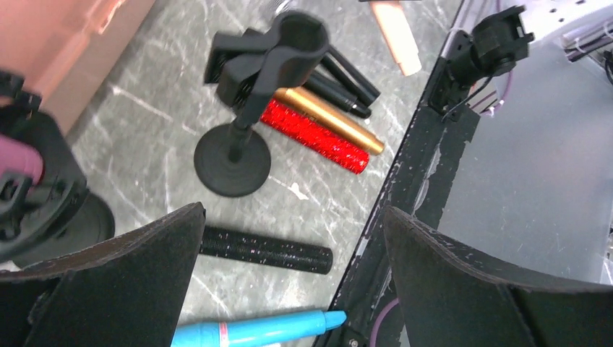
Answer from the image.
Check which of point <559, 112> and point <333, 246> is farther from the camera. Point <559, 112>
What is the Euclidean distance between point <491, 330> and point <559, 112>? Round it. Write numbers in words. Eighty-three centimetres
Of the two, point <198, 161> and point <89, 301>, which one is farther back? Point <198, 161>
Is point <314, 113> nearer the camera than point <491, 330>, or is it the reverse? Point <491, 330>
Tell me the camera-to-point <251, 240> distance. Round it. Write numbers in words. Forty-one centimetres
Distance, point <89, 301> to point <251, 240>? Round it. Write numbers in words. Thirty-five centimetres
